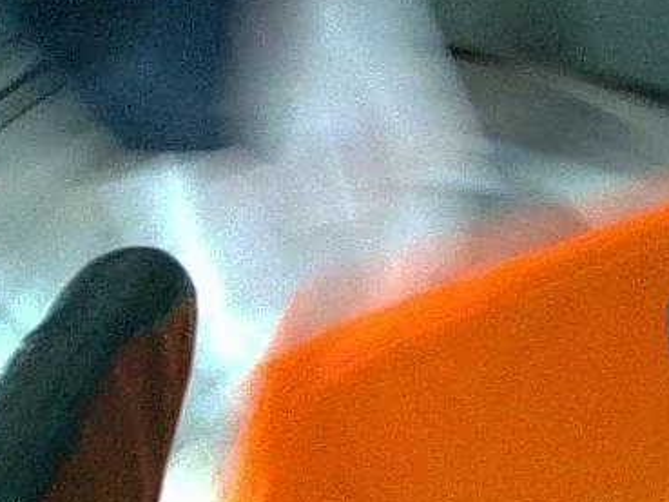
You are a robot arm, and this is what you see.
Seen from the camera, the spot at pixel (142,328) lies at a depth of 0.083m.
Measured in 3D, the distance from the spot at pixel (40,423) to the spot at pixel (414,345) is 0.112m.
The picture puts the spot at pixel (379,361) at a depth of 0.173m.
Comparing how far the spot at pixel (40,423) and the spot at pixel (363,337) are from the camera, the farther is the spot at pixel (363,337).
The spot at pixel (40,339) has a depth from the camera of 0.078m.
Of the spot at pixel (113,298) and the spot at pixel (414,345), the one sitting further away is the spot at pixel (414,345).
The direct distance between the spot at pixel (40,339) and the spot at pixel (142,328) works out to 0.010m.
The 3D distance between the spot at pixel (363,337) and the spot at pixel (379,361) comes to 0.007m.
